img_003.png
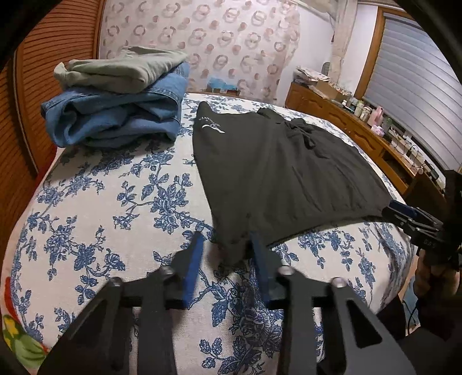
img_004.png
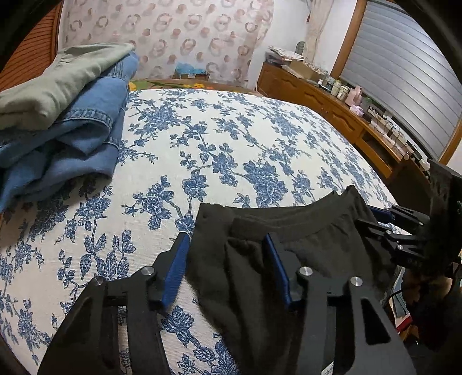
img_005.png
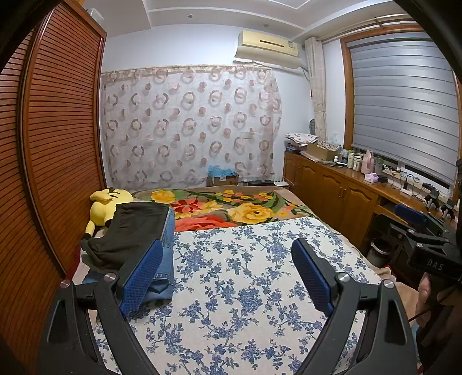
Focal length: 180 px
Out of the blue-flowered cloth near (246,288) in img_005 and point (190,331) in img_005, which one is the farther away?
The blue-flowered cloth near (246,288) in img_005.
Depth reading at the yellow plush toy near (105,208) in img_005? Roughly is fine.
812 millimetres.
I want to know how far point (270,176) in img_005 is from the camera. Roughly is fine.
2246 millimetres.
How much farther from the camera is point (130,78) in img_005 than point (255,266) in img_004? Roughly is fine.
1376 millimetres.
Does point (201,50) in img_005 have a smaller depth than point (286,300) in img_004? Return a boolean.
False
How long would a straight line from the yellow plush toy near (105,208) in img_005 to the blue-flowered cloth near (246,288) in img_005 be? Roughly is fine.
852 millimetres.
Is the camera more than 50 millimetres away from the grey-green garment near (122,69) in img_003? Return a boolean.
True
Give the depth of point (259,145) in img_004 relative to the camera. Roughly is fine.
228 millimetres.
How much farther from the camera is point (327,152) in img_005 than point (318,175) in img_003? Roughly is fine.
1410 millimetres.
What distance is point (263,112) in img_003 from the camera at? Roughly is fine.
322 millimetres.
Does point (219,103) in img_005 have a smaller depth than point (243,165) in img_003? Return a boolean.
False
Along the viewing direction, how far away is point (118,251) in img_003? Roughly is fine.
105 millimetres.
